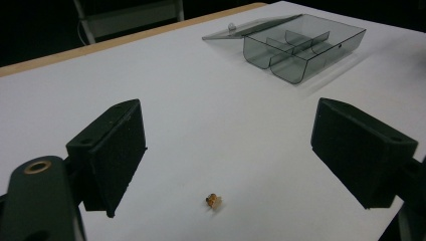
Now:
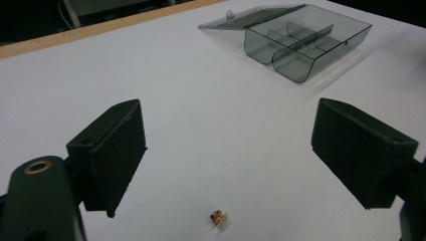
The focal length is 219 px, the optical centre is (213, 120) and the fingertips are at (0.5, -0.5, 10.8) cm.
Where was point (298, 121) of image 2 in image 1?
[294, 117]
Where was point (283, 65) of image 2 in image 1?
[281, 69]
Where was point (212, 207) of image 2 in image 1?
[208, 192]
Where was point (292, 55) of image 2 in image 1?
[290, 60]
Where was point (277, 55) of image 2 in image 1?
[274, 59]
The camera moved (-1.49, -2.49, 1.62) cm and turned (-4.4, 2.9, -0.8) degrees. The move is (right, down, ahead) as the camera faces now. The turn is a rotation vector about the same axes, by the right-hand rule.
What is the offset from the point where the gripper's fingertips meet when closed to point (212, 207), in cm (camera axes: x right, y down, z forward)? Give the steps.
Match in image 1: (208, 192)
Lens distortion: small
Without the rotation = (208, 192) rotated by (4.4, -2.9, 0.8) degrees = (196, 174)
Shift in y = 174 - 207 = -33 px
Pixels from centre = 174 - 120 = 54 px
Depth = (focal length * move down - pixels from centre * move ahead) / shift = (219 * (-2.49) - 54 * 1.62) / (-33) = (-545.31 - 87.48) / (-33) = -632.79 / (-33) = 19.2 cm
Right of the camera = (x - centre x) * depth / focal length = (212 - 213) * 19.2 / 219 = -0.1 cm
Down from the camera = (y - centre y) * depth / focal length = (207 - 120) * 19.2 / 219 = 7.6 cm
Offset = (right, down, depth) - fingertips = (-0.1, 7.6, 19.2) - (0.5, -0.5, 10.8) = (-0.6, 8.1, 8.4) cm
Would the fingertips close on that exact spot? no
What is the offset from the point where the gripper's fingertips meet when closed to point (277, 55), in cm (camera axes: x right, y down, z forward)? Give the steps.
Match in image 1: (274, 59)
Lens distortion: small
Without the rotation = (274, 59) rotated by (4.4, -2.9, 0.8) degrees = (265, 42)
Shift in y = 42 - 55 = -13 px
Pixels from centre = 42 - 120 = -78 px
Depth = (focal length * move down - pixels from centre * move ahead) / shift = (219 * (-2.49) - (-78) * 1.62) / (-13) = (-545.31 - (-126.36)) / (-13) = -418.95 / (-13) = 32.2 cm
Right of the camera: about 9.6 cm
Down from the camera: about -9.6 cm
Offset = (right, down, depth) - fingertips = (9.6, -9.6, 32.2) - (0.5, -0.5, 10.8) = (9.1, -9.1, 21.4) cm
Would the fingertips close on that exact spot? no
